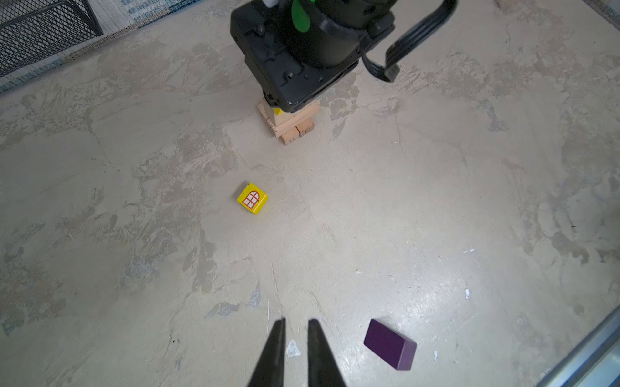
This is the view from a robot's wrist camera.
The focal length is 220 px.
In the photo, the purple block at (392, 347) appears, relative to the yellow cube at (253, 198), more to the right.
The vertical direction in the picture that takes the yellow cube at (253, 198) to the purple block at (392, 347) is down.
